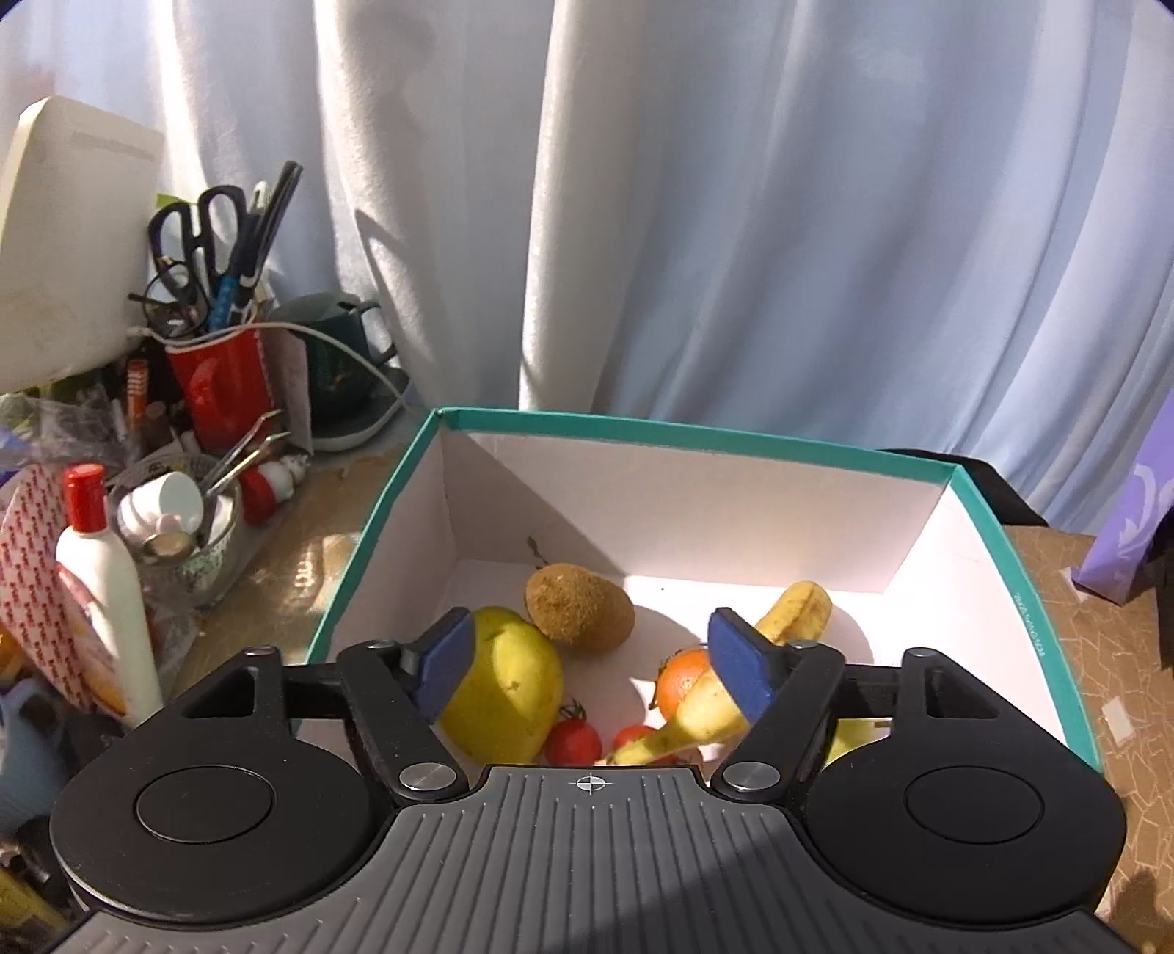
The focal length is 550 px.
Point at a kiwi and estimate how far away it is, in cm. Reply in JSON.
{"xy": [580, 610], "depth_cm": 23.5}
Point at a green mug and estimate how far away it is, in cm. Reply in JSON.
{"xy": [340, 382], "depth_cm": 42.1}
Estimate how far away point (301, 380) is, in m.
0.365
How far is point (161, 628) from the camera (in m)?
0.260
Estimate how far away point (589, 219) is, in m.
0.334
